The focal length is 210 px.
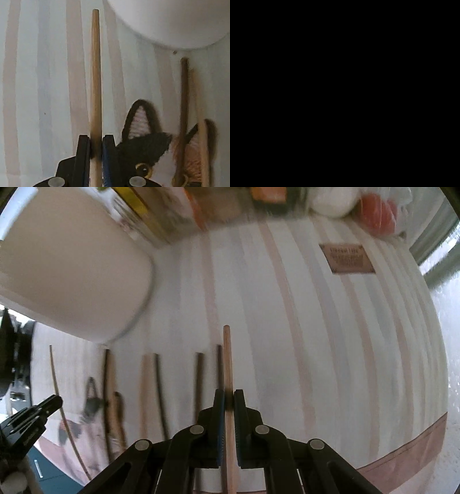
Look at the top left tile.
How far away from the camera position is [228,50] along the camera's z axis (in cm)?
21.0

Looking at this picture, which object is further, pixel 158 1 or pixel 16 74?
pixel 16 74

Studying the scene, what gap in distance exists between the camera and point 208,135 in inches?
7.56

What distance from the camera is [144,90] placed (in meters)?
0.193

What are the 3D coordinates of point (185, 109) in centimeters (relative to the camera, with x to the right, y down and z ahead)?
(6.8, 1.5, 19.4)

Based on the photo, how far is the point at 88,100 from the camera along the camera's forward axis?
0.187 meters

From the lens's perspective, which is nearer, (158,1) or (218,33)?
(158,1)

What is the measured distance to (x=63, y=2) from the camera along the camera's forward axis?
7.92 inches

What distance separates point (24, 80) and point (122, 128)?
100mm

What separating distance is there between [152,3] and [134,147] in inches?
4.77

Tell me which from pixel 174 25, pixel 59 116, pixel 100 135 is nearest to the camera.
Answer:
pixel 100 135

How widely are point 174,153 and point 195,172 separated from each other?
30 mm

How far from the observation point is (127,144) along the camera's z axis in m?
0.183

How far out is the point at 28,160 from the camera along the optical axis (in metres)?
0.172

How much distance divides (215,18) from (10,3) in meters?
0.204

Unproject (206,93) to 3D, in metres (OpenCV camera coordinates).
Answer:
(0.092, 0.001, 0.199)

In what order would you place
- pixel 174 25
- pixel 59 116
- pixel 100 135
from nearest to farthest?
pixel 100 135 → pixel 174 25 → pixel 59 116

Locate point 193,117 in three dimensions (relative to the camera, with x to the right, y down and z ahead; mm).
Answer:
(76, 23, 193)

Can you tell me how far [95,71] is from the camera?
13.3cm

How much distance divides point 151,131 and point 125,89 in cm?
4.5

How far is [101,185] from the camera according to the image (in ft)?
0.399

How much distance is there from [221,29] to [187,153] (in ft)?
0.387

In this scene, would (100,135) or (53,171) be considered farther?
(53,171)
